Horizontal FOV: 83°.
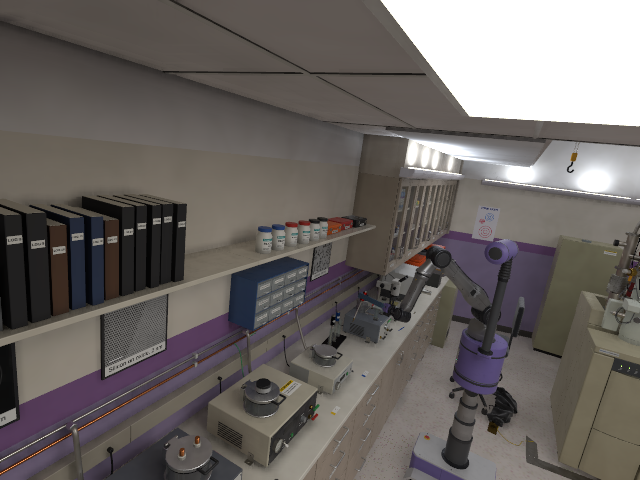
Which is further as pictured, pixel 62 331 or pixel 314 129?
pixel 314 129

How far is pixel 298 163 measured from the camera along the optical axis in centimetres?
218.2

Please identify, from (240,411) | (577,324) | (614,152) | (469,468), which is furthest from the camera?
(614,152)

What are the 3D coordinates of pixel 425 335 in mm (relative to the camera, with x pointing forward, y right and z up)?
(4117, 1197, -1084)

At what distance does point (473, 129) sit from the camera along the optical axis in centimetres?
179.1

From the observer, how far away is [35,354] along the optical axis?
1.116 m

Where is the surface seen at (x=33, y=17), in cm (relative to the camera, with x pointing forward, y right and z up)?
(82.0, -64.8, 50.3)

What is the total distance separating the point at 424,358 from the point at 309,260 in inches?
107.90

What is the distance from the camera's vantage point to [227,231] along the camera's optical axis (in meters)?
1.760

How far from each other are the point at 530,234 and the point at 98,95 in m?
5.608

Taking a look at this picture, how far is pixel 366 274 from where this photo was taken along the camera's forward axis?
376.8 centimetres

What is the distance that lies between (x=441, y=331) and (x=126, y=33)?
478.9 centimetres

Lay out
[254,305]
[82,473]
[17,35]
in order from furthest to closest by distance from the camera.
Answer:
[254,305] > [82,473] > [17,35]

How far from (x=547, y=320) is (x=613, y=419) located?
7.627 feet

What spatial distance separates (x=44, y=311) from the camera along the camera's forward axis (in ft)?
2.929

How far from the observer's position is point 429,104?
1269 millimetres

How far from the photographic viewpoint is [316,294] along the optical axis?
9.197 feet

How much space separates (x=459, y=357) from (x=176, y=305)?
190.1 centimetres

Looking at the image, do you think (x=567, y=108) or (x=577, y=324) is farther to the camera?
(x=577, y=324)

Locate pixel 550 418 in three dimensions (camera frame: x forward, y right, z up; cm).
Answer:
(367.7, 233.6, -180.9)

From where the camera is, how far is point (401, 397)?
145.97 inches

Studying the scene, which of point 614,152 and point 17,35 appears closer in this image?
point 17,35

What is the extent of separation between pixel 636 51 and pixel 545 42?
0.412 feet
